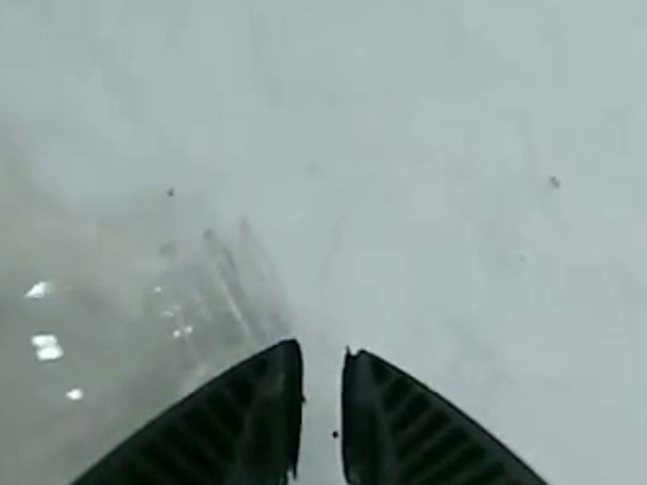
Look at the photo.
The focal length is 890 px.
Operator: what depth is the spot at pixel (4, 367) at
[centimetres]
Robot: Looks like 14.8 cm.
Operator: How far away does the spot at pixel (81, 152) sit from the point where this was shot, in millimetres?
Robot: Its depth is about 147 mm.
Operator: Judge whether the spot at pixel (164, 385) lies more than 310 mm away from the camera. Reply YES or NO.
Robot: NO.
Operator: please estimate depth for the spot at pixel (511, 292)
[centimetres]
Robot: It's 14.4 cm away.
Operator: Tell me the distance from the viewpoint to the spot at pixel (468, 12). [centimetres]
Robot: Somewhere near 14.3 cm.
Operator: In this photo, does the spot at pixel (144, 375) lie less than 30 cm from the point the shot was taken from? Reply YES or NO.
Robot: YES.
